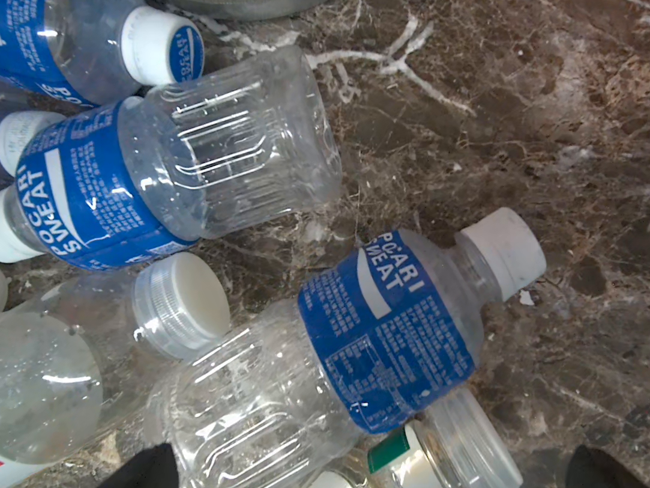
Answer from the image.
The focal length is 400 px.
Estimate the distance from the camera to the surface at (163, 61).
A) 3.6 centimetres
B) 10.6 centimetres
C) 6.2 centimetres
D) 18.1 centimetres
Answer:
D)
Let me know how far beyond the surface at (596, 155) the surface at (87, 465) sits along the viewing direction.
A) 4.8 centimetres
B) 0.9 centimetres
C) 2.7 centimetres
D) 1.6 centimetres
Answer:
A)
depth of the surface at (461, 126)
A) 60.9 centimetres
B) 107.6 centimetres
C) 19.5 centimetres
D) 34.5 centimetres
Answer:
C)
